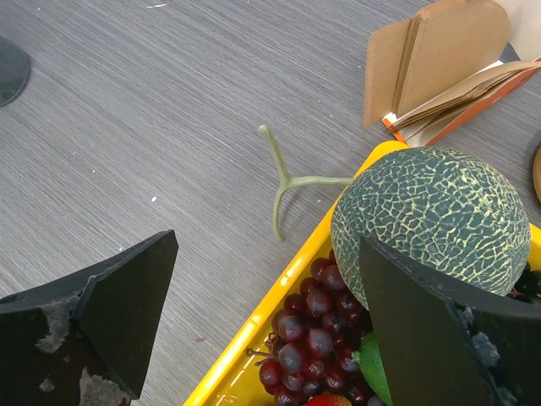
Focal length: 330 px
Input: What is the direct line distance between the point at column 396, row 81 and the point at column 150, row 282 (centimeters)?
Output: 27 centimeters
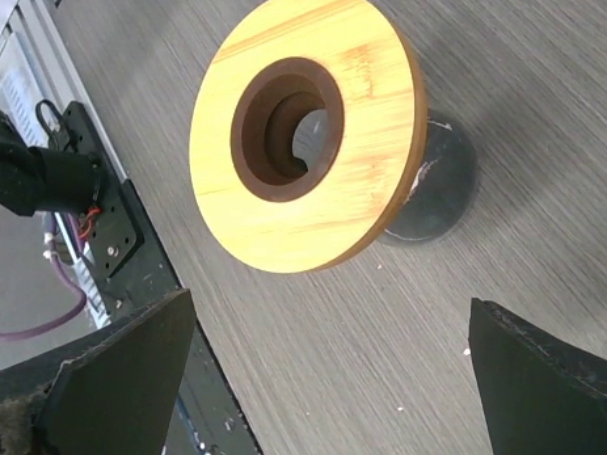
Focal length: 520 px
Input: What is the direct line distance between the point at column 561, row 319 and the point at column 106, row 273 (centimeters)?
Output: 42 centimeters
